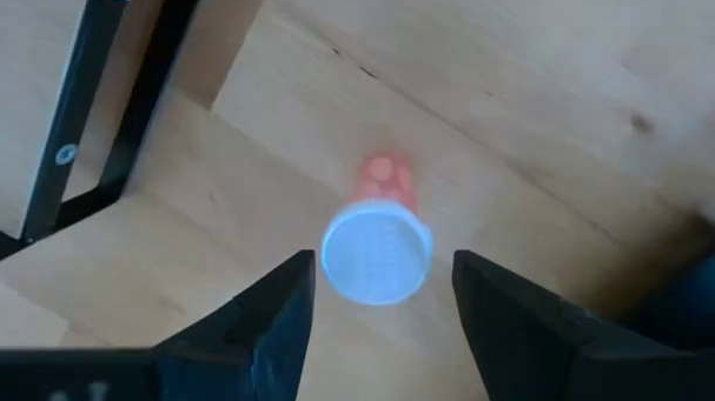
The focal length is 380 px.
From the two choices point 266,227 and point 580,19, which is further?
point 266,227

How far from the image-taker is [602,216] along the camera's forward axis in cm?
14.2

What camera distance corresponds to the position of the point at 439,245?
0.156m

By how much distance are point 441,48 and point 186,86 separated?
0.320ft

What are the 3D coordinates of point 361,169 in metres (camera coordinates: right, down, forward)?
(0.001, -0.012, 0.149)

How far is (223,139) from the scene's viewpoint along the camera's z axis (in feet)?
0.503

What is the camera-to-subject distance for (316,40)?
134 millimetres

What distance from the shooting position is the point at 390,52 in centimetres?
13.2

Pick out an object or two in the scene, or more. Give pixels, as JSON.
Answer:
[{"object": "white cap", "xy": [378, 253]}]

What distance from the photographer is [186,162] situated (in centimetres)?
15.9

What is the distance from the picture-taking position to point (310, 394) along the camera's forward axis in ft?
0.650

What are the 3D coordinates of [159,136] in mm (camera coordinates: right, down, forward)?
(-83, -27, 157)

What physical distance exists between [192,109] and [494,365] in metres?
0.138

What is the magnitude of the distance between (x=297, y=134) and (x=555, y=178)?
9.8cm

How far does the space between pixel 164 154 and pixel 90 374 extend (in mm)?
143

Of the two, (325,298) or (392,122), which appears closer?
(392,122)

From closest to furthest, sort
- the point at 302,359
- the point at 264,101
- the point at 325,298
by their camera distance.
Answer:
the point at 302,359 → the point at 264,101 → the point at 325,298

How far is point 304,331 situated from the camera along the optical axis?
8.7 cm
